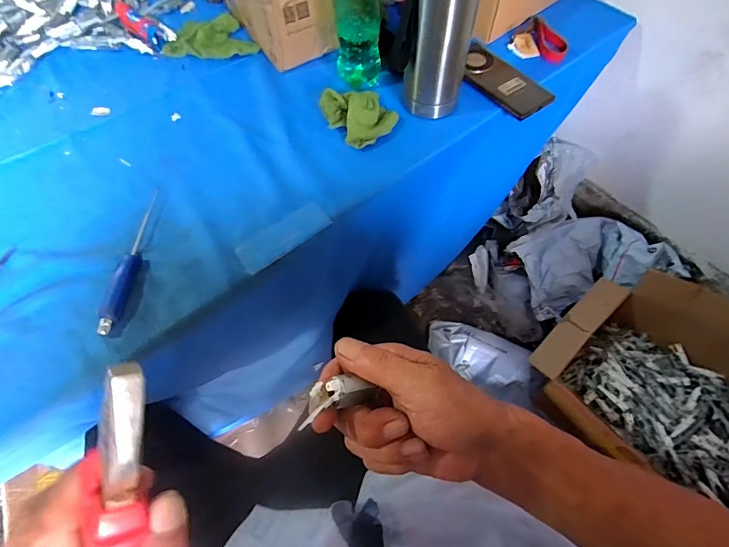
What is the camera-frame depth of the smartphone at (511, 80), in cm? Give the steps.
Edge pixels: (469, 47), (550, 103)
True size across the view ≈ 14.5 cm
Apparent size = √((550 - 469)² + (103 - 47)²) = 98 px
Focal length ≈ 420 px
Depth = focal length · true size / apparent size = 420 · 14.5 / 98 = 62.1 cm
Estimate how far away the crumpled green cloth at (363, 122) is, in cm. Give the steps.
Edge pixels: (323, 114), (398, 114)
True size across the view ≈ 10.2 cm
Apparent size = 398 - 323 = 75 px
Depth = focal length · true size / apparent size = 420 · 10.2 / 75 = 57.1 cm
